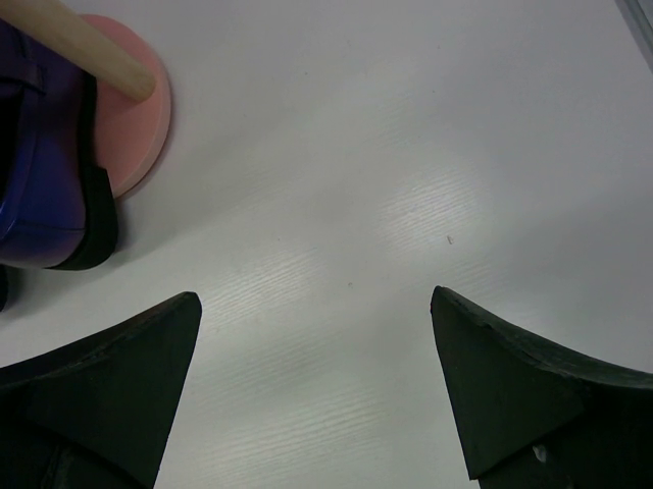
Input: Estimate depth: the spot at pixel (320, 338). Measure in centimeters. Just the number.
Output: 35.0
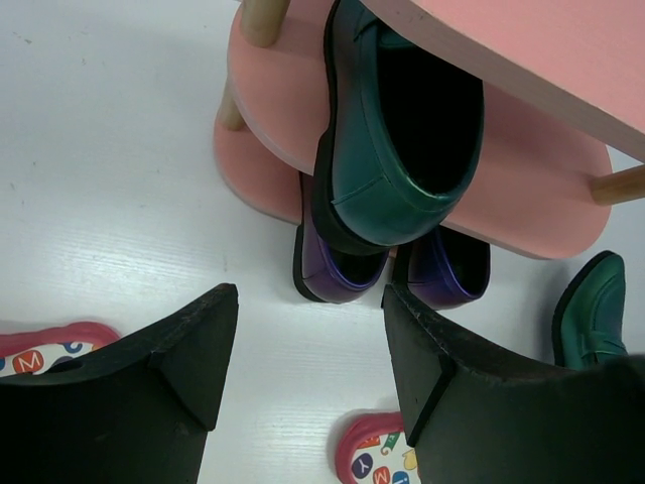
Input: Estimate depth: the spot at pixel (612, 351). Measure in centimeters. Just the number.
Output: 52.8
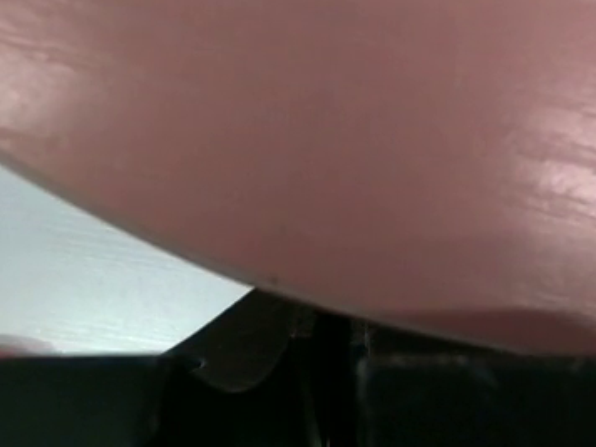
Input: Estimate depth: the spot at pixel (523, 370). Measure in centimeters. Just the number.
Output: 3.3
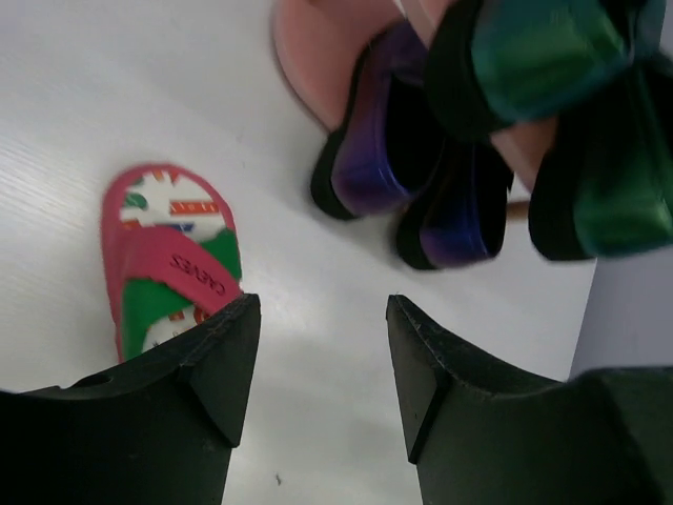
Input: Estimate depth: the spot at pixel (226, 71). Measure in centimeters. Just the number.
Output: 39.2
